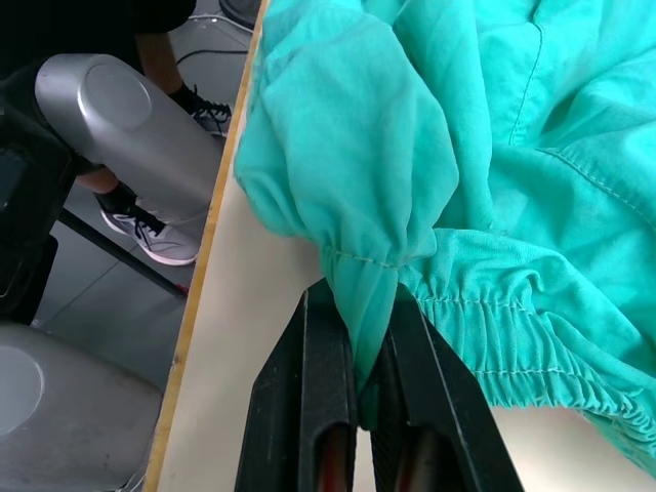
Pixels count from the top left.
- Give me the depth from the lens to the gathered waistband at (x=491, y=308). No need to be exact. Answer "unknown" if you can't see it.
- 4 in
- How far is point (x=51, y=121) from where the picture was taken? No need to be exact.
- 12 in
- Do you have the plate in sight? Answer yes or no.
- no
